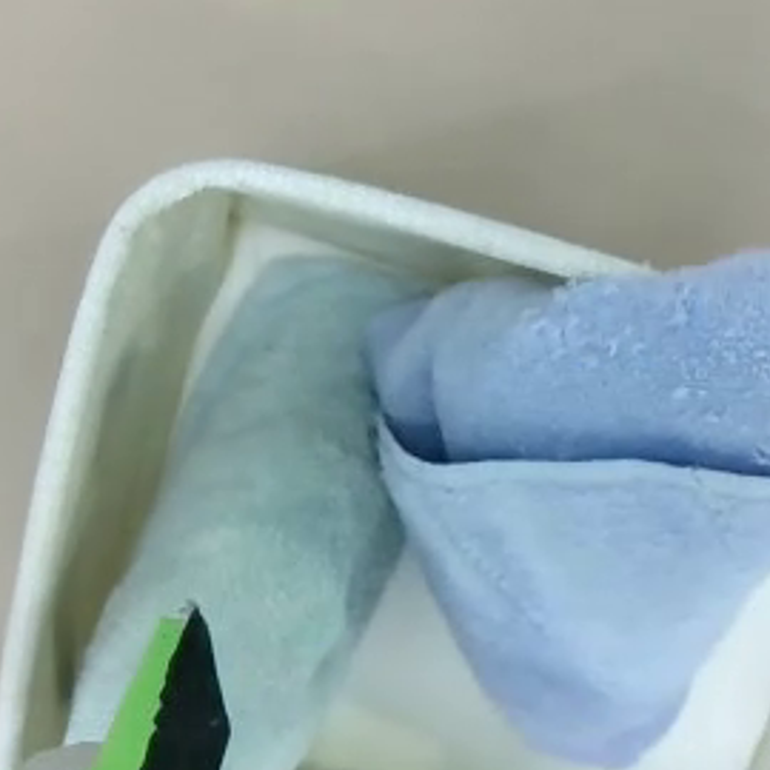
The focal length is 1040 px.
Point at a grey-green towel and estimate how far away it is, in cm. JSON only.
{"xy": [238, 537], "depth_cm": 26.9}
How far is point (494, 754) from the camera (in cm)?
38.9
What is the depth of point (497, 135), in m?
0.37
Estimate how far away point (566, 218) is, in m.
0.38
